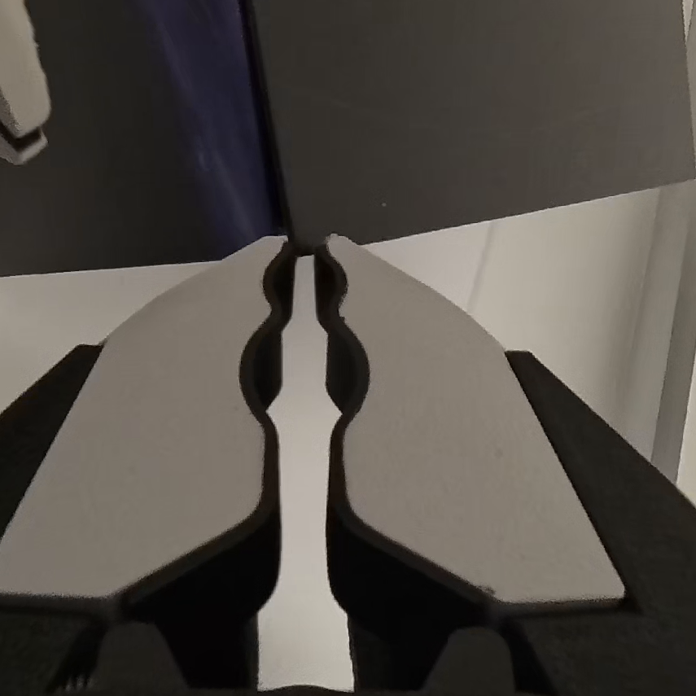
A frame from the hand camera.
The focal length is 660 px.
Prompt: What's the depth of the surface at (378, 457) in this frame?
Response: 8.0 centimeters

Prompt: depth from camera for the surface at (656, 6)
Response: 28.1 centimeters

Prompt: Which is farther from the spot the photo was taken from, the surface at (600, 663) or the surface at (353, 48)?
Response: The surface at (353, 48)

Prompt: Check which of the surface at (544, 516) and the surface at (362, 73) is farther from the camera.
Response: The surface at (362, 73)

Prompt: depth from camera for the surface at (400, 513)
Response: 7.4 centimeters

